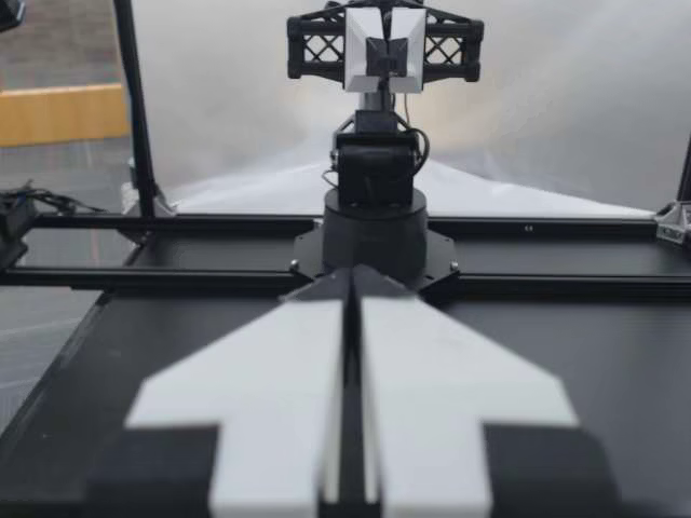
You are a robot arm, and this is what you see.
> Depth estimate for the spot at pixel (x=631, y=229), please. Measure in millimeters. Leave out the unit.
802
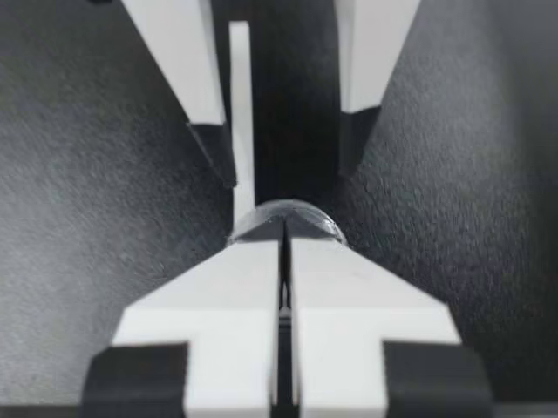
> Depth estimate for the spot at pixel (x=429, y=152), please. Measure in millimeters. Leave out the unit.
248
